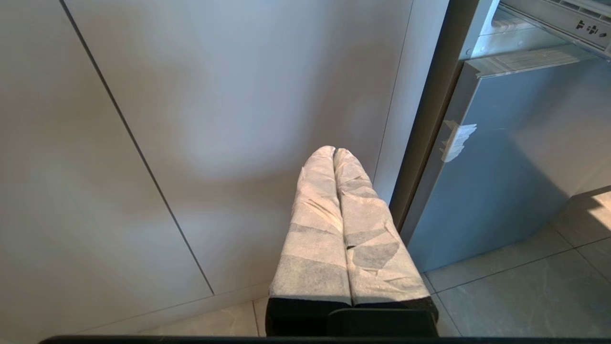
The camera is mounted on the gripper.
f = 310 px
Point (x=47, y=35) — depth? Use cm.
35.7
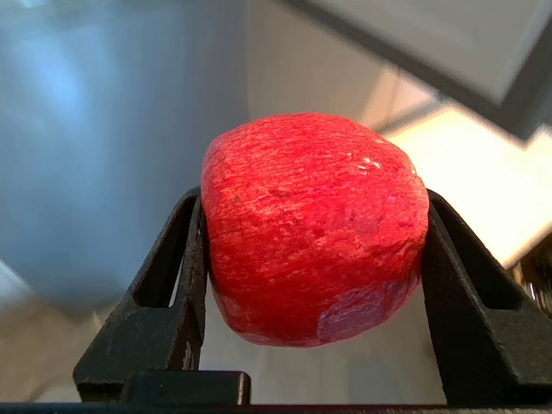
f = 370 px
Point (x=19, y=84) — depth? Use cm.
56.8
